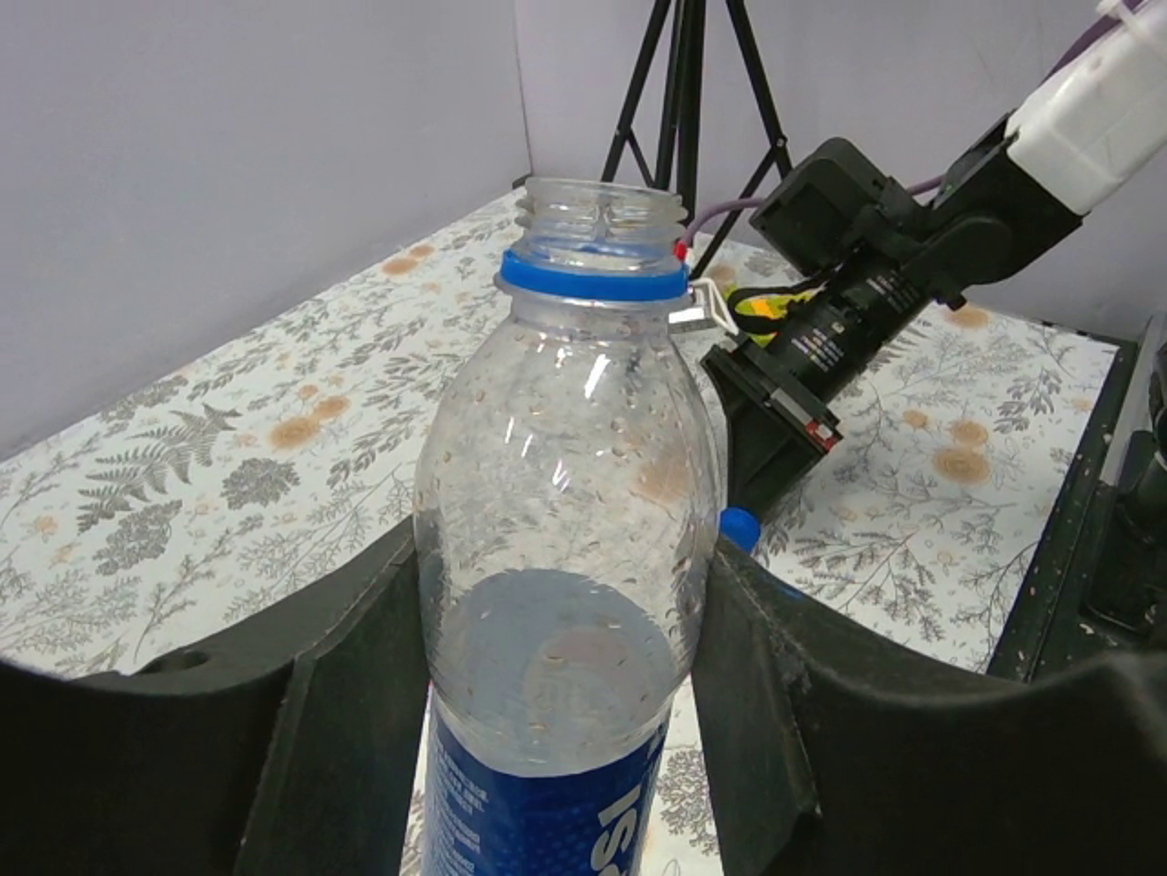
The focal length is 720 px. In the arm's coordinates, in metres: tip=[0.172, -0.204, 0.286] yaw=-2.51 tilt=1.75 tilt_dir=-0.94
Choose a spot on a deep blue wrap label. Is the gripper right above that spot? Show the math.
Deep blue wrap label: at (493, 822)
Going straight down, the gripper lands at: (562, 531)
Offset right in the image ≈ -0.013 m
Offset up in the image ≈ -0.048 m
Image right, in the arm's axes = (cos(yaw), sin(yaw)) = (cos(-2.51), sin(-2.51)) = (-0.807, -0.590)
Image up, in the arm's axes = (-sin(yaw), cos(yaw)) = (0.590, -0.807)
Move = offset right × image right + offset up × image up = -0.013 × (-0.807, -0.590) + (-0.048) × (0.590, -0.807) = (-0.018, 0.046) m
Target = tip + move = (0.172, -0.204) + (-0.018, 0.046) = (0.154, -0.158) m
Length of the move = √((-0.018)² + 0.046²) = 0.049 m
Lined up (within 0.02 m)? 0.049 ≥ 0.02, so no
